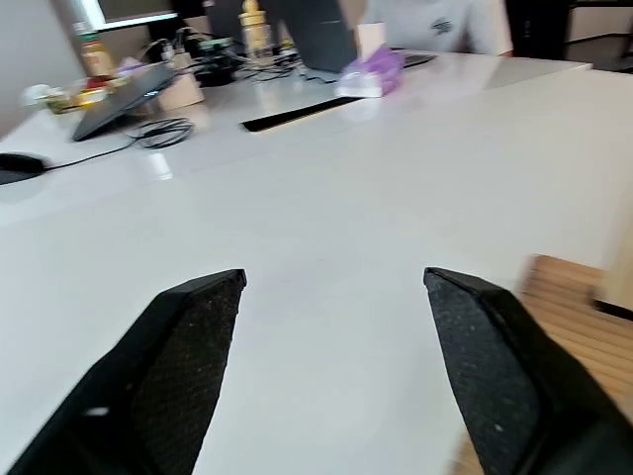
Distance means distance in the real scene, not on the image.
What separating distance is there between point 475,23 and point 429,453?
104.7 centimetres

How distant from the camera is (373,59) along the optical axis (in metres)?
0.56

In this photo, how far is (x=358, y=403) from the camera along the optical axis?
15.0 cm

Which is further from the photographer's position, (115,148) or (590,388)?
(115,148)

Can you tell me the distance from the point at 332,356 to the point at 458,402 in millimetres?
101

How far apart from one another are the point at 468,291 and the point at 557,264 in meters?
0.19

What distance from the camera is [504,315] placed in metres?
0.06

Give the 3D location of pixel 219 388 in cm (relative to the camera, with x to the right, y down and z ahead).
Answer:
(-2.9, 3.6, 8.1)

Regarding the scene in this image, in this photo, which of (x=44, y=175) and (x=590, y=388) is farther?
(x=44, y=175)

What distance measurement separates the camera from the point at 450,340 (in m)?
0.08

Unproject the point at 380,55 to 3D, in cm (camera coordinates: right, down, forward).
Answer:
(10.4, -37.9, 56.6)

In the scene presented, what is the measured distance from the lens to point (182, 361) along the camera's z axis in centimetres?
6.3

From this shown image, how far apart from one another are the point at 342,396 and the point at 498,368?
10.8 cm

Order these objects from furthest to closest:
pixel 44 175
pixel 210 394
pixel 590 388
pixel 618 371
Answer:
1. pixel 44 175
2. pixel 618 371
3. pixel 210 394
4. pixel 590 388

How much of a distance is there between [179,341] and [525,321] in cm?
7.2

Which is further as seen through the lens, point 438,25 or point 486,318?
point 438,25

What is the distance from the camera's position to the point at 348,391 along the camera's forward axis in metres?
0.15

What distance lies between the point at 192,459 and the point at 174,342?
28 mm

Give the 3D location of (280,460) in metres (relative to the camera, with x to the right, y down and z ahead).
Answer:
(-0.020, 0.090, 0.132)

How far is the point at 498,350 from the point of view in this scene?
0.06m

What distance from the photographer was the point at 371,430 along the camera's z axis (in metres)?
0.14

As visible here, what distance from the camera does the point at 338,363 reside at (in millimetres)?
168

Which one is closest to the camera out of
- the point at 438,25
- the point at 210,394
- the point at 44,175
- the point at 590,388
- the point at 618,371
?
the point at 590,388
